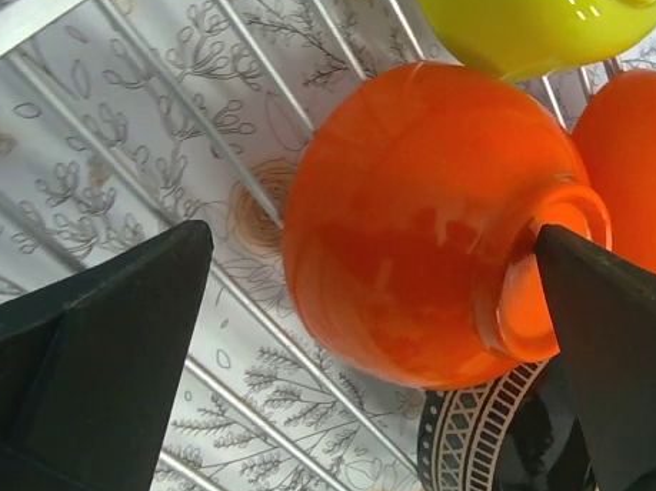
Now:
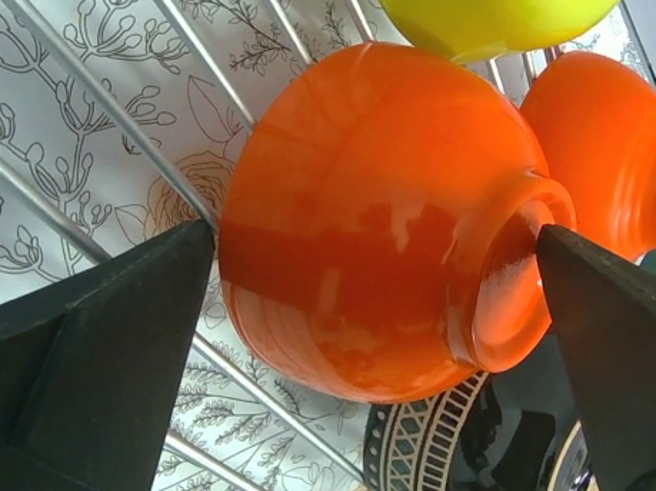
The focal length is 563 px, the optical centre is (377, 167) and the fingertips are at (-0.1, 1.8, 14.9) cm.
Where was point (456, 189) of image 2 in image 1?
[486, 190]
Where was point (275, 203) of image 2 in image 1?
[327, 201]
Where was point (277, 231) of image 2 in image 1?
[329, 227]
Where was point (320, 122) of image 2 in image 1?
[373, 131]
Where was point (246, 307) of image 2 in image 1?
[307, 297]
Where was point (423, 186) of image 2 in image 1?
[456, 187]
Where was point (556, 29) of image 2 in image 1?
[598, 47]
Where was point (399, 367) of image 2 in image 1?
[442, 355]
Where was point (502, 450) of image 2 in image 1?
[555, 456]
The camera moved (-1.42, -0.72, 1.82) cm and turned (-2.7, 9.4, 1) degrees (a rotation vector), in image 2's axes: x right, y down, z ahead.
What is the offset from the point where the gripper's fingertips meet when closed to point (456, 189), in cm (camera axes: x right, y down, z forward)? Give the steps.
Same point in image 1: (486, 190)
Lens distortion: small
Corrected for the turn = (486, 190) rotated by (2.7, -9.4, -1) degrees = (392, 162)
Shift in x = 392 − 456 = -64 px
Pixels from centre = 392 − 377 = 15 px
Depth = (focal length × move right − pixels from centre × move ahead) / shift = (563 × (-1.42) − 15 × 1.82) / (-64) = (-799.46 − 27.3) / (-64) = -826.76 / (-64) = 12.9 cm
Right of the camera = (x − centre x) × depth / focal length = (456 − 377) × 12.9 / 563 = 1.8 cm
Down from the camera = (y − centre y) × depth / focal length = (189 − 167) × 12.9 / 563 = 0.5 cm
From the fingertips = (right, down, depth) − fingertips = (1.8, 0.5, 12.9) − (-0.1, 1.8, 14.9) = (1.9, -1.3, -2.0) cm
Would closing now pinch that exact spot? no
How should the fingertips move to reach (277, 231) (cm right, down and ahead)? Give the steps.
Same point in image 1: (329, 227)
Lens distortion: small
Corrected for the turn = (329, 227) rotated by (2.7, -9.4, -1) degrees = (235, 203)
Shift in x = 235 − 277 = -42 px
Pixels from centre = 235 − 377 = -142 px
Depth = (focal length × move right − pixels from centre × move ahead) / shift = (563 × (-1.42) − (-142) × 1.82) / (-42) = (-799.46 − (-258.44)) / (-42) = -541.02 / (-42) = 12.9 cm
Right of the camera = (x − centre x) × depth / focal length = (277 − 377) × 12.9 / 563 = -2.3 cm
Down from the camera = (y − centre y) × depth / focal length = (231 − 167) × 12.9 / 563 = 1.5 cm
From the fingertips = (right, down, depth) − fingertips = (-2.3, 1.5, 12.9) − (-0.1, 1.8, 14.9) = (-2.2, -0.3, -2.0) cm
Would closing now pinch that exact spot? maybe
